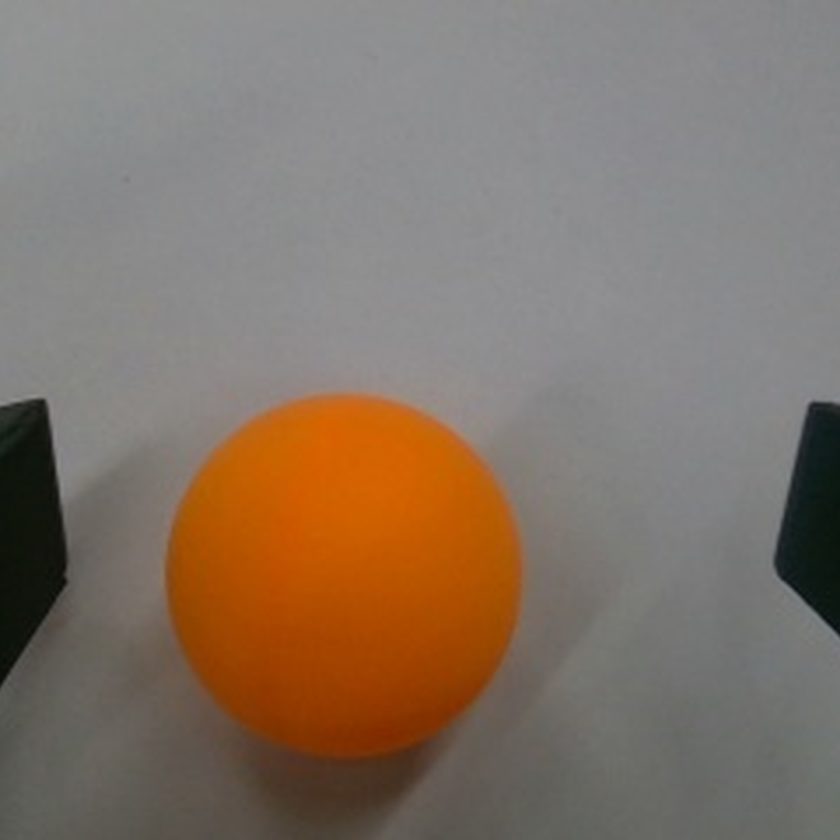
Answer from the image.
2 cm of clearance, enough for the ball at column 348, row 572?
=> No.
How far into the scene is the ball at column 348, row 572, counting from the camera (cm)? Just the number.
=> 7.3
